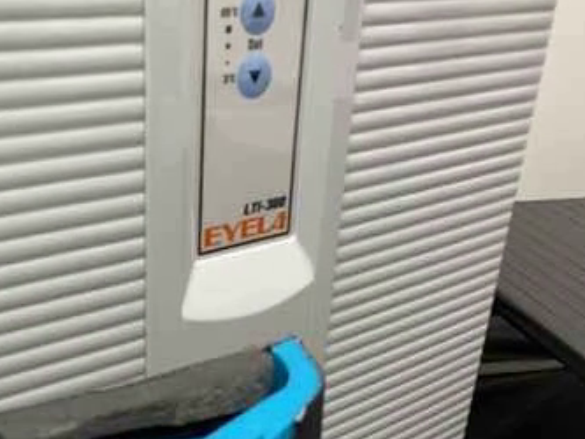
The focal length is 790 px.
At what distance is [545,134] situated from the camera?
72.4cm

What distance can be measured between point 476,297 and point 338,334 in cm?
8.3

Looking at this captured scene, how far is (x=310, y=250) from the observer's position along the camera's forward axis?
0.923 ft

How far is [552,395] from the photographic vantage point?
1.994 feet

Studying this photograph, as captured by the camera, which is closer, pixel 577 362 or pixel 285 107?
pixel 285 107

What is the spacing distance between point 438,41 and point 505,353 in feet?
1.40

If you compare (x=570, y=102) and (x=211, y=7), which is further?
(x=570, y=102)

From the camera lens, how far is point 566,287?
472 mm

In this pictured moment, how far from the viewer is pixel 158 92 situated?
0.22 metres

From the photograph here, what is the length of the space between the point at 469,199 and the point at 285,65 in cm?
12.0

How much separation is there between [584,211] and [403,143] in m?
0.33

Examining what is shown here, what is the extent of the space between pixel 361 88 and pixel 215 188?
0.206ft

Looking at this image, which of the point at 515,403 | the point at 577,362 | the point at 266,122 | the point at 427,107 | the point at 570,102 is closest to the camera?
the point at 266,122

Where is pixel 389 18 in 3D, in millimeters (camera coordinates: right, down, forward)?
(31, -65, 270)

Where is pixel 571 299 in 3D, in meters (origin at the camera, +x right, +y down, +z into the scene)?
(0.151, 0.044, 0.457)

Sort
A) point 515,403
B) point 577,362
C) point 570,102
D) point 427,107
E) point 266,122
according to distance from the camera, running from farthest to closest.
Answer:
point 570,102 > point 515,403 > point 577,362 > point 427,107 > point 266,122

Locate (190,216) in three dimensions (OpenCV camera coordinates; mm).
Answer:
(-31, -1, 243)

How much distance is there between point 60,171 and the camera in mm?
209

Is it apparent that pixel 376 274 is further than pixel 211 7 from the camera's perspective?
Yes

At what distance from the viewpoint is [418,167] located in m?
0.31

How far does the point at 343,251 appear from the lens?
29.6 centimetres

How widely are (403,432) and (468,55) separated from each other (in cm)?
16.9

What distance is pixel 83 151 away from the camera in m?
0.21
